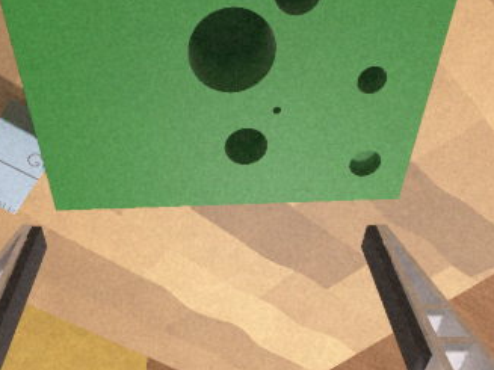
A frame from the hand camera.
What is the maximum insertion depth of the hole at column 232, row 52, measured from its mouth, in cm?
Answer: 5.5
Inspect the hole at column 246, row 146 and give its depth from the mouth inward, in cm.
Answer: 2.4
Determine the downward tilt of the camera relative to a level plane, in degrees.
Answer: 52
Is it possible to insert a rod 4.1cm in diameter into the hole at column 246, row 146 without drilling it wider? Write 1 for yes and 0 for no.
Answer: 0
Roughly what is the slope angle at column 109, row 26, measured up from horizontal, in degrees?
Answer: 0
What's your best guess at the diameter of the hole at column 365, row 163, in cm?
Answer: 1.9
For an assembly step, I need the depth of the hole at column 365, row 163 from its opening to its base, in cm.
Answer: 0.8
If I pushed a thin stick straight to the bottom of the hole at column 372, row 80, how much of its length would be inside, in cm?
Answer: 1.8
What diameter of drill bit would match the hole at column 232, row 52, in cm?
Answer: 4.4
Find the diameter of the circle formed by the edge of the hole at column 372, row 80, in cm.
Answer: 1.5
